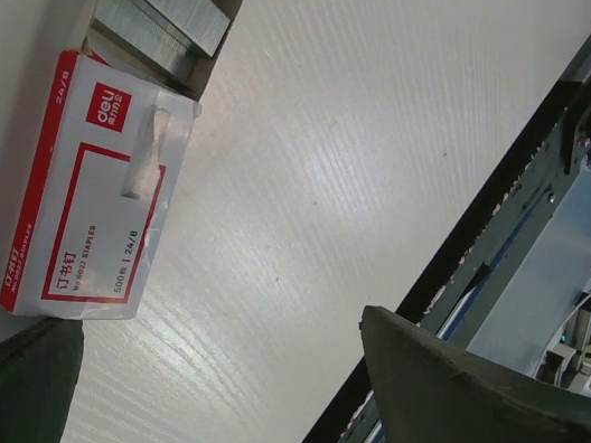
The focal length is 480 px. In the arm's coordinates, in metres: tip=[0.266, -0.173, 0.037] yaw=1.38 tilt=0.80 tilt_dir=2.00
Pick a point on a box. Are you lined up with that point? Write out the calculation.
Box: pixel (119, 122)
Spot straight below the gripper: (162, 279)
Gap right in the picture ≈ -0.017 m
Gap up in the picture ≈ 0.059 m
Picture right, in the arm's axes = (cos(yaw), sin(yaw)) = (cos(1.38), sin(1.38)) = (0.190, 0.982)
Picture up, in the arm's axes = (-sin(yaw), cos(yaw)) = (-0.982, 0.190)
Move = gap right × picture right + gap up × picture up = -0.017 × (0.190, 0.982) + 0.059 × (-0.982, 0.190) = (-0.061, -0.005) m
Goal = tip + move = (0.266, -0.173) + (-0.061, -0.005) = (0.205, -0.178) m
Distance to move = √((-0.061)² + (-0.005)²) = 0.061 m
Lined up (within 0.02 m)? 0.061 ≥ 0.02, so no
